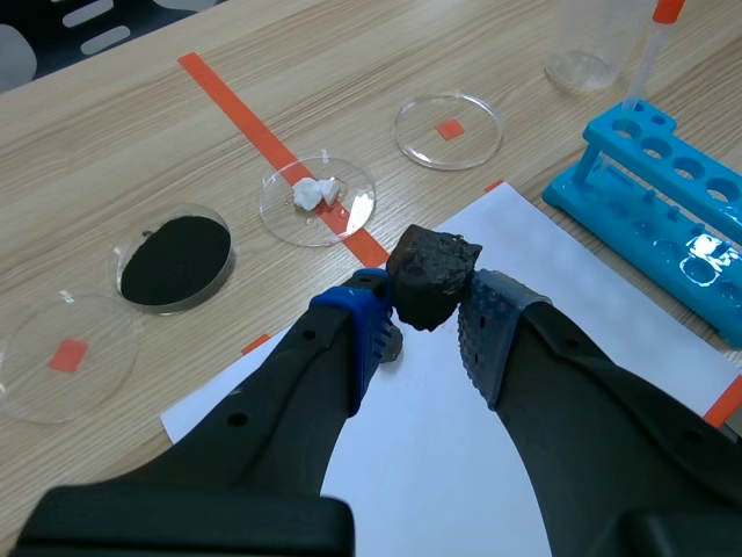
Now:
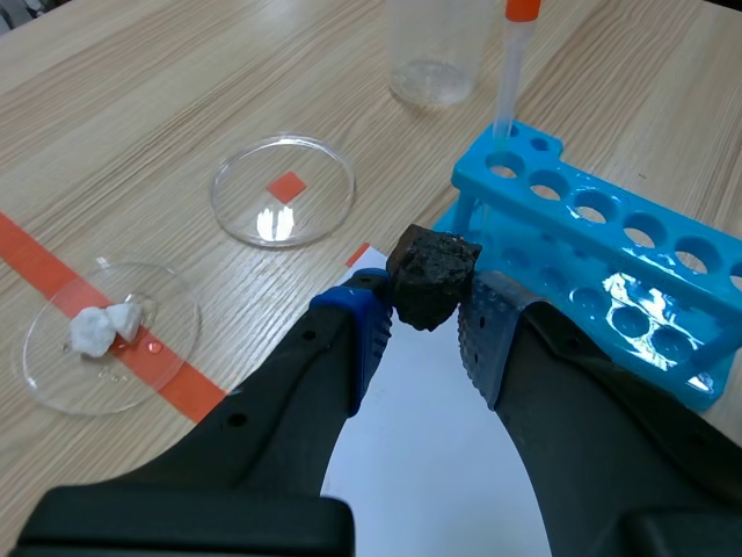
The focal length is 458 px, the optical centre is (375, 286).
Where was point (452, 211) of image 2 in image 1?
[574, 168]
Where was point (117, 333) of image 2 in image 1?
[323, 198]
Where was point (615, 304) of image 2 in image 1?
[689, 255]
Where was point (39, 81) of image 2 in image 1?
[282, 25]
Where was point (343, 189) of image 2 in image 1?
[492, 139]
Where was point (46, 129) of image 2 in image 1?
[284, 59]
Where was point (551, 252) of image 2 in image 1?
[647, 210]
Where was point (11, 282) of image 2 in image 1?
[254, 155]
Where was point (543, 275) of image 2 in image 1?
[635, 225]
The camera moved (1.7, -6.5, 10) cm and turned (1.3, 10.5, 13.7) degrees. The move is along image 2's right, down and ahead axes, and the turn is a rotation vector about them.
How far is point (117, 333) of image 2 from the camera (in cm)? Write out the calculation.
In image 1: (323, 198)
Lens distortion: small
Without the rotation = (323, 198) rotated by (-1.3, -10.5, -13.7) degrees = (217, 231)
Shift in y = 231 - 333 = -102 px
Pixels from centre = 231 - 286 = -55 px
Depth = (focal length × move down - pixels from centre × move ahead) / shift = (458 × (-6.5) - (-55) × 10) / (-102) = (-2977 - (-550)) / (-102) = -2427 / (-102) = 23.8 cm
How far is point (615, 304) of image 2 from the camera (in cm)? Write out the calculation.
In image 1: (689, 255)
Lens distortion: small
Without the rotation = (689, 255) rotated by (-1.3, -10.5, -13.7) degrees = (565, 211)
Shift in y = 211 - 304 = -93 px
Pixels from centre = 211 - 286 = -75 px
Depth = (focal length × move down - pixels from centre × move ahead) / shift = (458 × (-6.5) - (-75) × 10) / (-93) = (-2977 - (-750)) / (-93) = -2227 / (-93) = 23.9 cm
